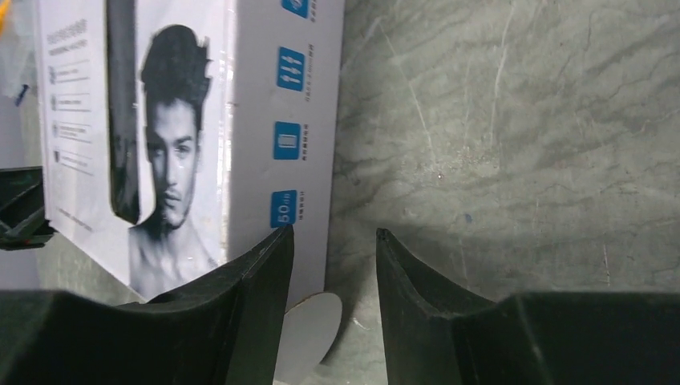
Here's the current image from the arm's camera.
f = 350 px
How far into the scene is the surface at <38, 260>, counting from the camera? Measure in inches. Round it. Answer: 25
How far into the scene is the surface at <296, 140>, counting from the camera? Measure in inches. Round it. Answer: 6
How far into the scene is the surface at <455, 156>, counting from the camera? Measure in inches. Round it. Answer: 5
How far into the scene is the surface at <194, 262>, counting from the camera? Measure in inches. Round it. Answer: 6
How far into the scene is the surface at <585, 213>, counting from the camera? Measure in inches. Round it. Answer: 4
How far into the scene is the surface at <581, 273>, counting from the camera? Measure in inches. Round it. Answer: 4
